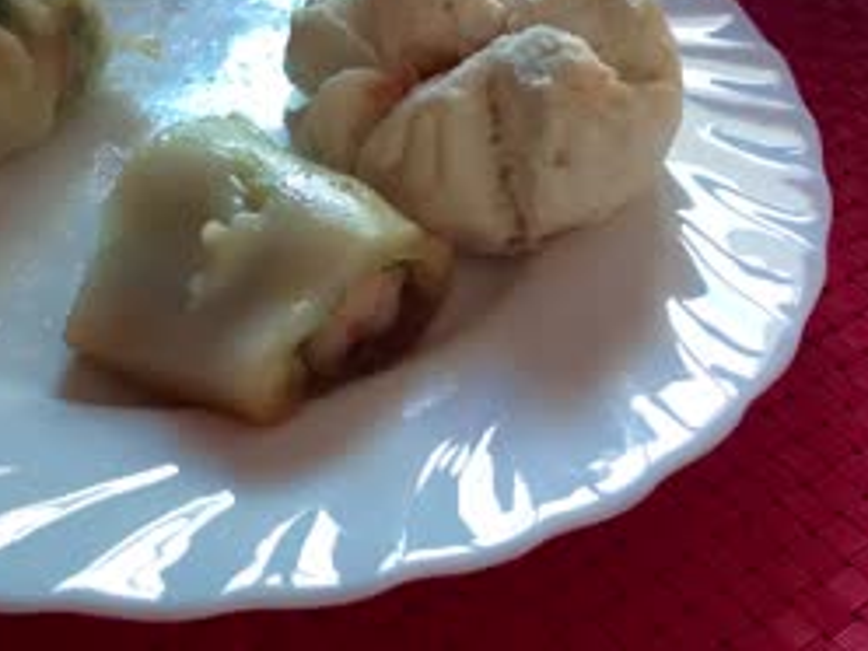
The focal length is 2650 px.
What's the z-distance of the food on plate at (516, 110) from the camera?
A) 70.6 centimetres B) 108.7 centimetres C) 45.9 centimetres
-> C
